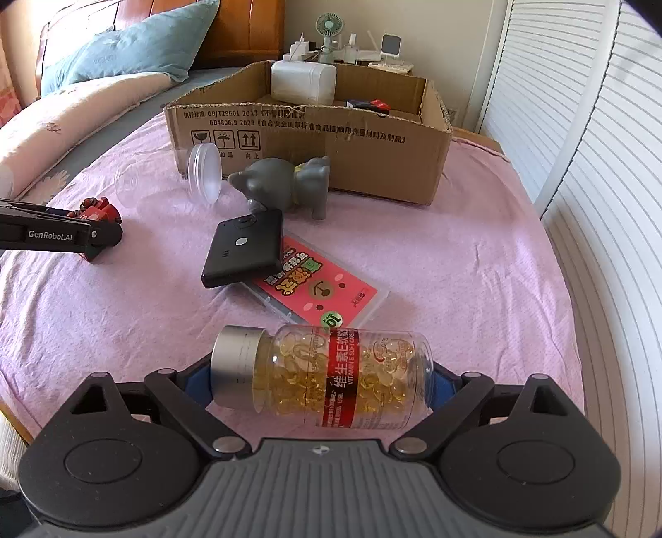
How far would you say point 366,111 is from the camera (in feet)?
0.66

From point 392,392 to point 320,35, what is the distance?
4.319 feet

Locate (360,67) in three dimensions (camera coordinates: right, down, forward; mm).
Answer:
(55, -310, 360)

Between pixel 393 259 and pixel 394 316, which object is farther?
pixel 393 259

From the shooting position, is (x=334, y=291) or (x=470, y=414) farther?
(x=334, y=291)

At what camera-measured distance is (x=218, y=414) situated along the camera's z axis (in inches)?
5.55

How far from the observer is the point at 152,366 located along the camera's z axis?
15.4 centimetres

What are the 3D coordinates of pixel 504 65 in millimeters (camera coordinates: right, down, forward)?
(669, -805, 769)

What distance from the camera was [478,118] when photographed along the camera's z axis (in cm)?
106.8

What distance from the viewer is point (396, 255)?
21.9 centimetres

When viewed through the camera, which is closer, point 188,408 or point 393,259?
point 188,408

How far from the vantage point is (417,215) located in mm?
250

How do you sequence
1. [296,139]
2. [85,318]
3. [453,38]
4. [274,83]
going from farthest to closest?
1. [453,38]
2. [274,83]
3. [296,139]
4. [85,318]

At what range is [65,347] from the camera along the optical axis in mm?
153

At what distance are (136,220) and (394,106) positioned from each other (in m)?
0.38

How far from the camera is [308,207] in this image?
23.1 cm

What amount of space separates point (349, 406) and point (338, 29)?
1.18 m

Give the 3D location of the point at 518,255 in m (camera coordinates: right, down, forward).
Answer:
(0.168, -0.024, 0.227)

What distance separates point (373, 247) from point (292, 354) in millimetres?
135

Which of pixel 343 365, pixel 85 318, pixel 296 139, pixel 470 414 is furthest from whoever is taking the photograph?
pixel 296 139

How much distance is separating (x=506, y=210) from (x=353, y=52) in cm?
98.8

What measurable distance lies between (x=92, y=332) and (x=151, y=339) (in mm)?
50

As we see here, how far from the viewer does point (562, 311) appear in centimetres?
18.4
